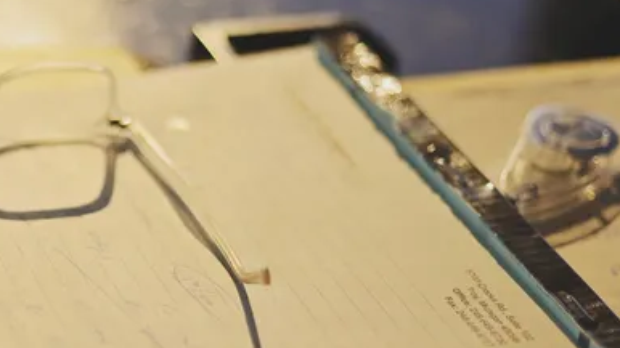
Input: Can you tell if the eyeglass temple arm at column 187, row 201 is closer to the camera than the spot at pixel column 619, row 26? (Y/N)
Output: Y
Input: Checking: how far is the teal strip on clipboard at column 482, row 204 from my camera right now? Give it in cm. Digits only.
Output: 76.0
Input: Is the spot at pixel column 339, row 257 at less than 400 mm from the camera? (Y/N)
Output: N
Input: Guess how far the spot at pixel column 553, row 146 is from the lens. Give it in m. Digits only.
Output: 0.825
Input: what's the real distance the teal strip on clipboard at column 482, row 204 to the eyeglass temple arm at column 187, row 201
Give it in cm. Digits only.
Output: 11.4
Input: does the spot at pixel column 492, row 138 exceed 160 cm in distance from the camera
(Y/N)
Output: N
